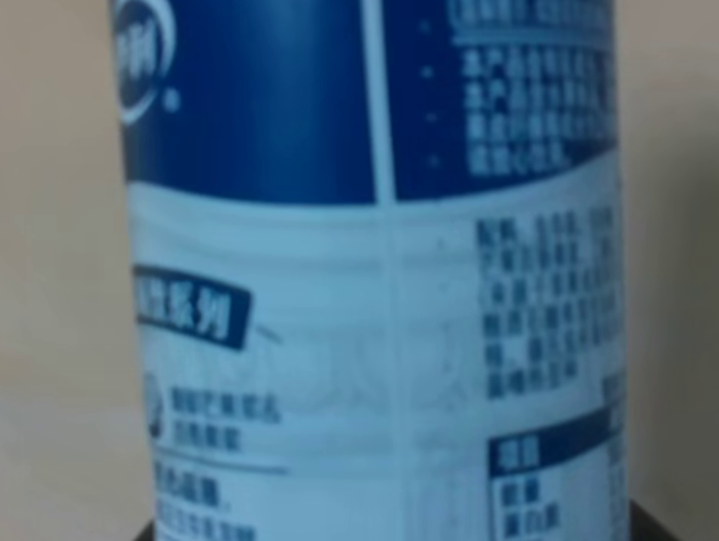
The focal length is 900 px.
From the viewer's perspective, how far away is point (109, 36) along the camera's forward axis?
0.246 meters

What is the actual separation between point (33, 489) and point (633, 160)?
177mm

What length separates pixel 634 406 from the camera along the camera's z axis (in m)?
0.231

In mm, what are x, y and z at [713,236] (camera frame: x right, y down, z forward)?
(91, -9, 236)

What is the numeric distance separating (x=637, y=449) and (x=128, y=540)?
0.433ft

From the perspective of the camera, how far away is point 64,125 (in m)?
0.243

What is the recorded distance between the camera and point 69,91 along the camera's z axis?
9.62 inches

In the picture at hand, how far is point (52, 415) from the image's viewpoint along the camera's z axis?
235mm

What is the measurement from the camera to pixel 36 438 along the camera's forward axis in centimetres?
23.4

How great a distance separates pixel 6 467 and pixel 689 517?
0.572ft

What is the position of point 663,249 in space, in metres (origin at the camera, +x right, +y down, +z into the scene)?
(0.078, -0.005, 0.236)

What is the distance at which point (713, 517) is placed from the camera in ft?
0.747

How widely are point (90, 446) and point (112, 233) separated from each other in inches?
2.20

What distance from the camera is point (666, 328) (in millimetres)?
233

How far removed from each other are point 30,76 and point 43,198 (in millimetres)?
33

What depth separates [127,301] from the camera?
0.782 ft

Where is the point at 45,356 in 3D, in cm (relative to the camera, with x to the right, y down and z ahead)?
(-8.2, 2.3, 23.6)
